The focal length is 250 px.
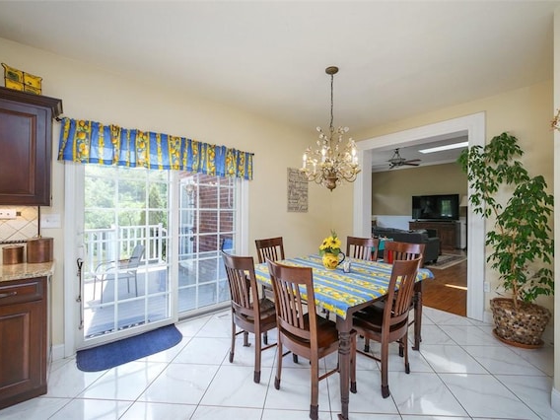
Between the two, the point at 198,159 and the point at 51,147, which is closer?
the point at 51,147

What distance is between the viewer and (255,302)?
1905 millimetres

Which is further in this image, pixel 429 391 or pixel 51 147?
pixel 51 147

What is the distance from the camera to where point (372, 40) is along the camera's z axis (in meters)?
1.98

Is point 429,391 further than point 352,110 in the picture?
No

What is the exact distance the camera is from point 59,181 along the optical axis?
7.66ft

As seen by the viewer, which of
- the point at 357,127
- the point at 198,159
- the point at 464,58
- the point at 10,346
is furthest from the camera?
the point at 357,127

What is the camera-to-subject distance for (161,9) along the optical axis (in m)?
1.77

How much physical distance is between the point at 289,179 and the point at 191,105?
5.65 feet

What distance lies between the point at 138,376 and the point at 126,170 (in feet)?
6.40

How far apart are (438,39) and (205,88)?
233 cm

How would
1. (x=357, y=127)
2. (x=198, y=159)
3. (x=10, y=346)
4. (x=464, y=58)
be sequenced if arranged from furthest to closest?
(x=357, y=127)
(x=198, y=159)
(x=464, y=58)
(x=10, y=346)

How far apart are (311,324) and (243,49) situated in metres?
2.26

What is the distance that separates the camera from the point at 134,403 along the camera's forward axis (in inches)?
70.6

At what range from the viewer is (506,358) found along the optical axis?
84.8 inches

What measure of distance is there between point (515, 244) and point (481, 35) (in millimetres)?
1954

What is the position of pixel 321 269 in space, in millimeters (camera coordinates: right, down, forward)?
(424, 591, 2420)

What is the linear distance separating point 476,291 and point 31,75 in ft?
16.6

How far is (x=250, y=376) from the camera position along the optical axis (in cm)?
204

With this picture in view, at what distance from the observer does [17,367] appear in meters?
1.79

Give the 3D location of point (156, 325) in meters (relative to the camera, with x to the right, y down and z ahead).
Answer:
(-1.38, 1.31, 2.87)

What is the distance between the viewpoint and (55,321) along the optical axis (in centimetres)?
232

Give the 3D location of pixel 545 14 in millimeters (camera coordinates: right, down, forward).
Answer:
(1895, -1392, 1649)
